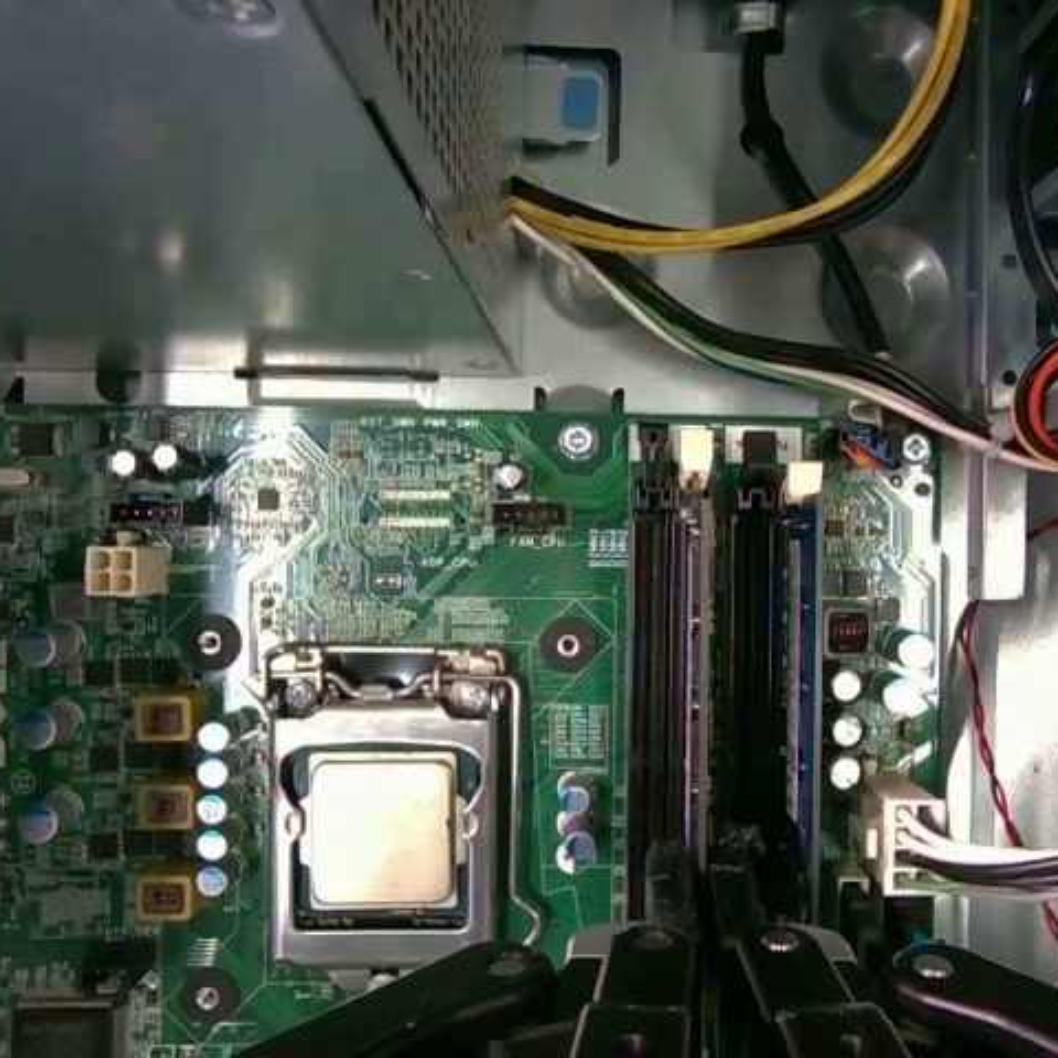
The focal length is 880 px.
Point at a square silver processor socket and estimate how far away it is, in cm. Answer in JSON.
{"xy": [378, 843], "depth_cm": 17.8}
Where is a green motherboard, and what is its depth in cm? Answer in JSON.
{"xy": [153, 571], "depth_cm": 17.5}
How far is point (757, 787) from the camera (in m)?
0.173
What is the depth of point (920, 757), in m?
0.183
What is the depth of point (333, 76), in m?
0.065
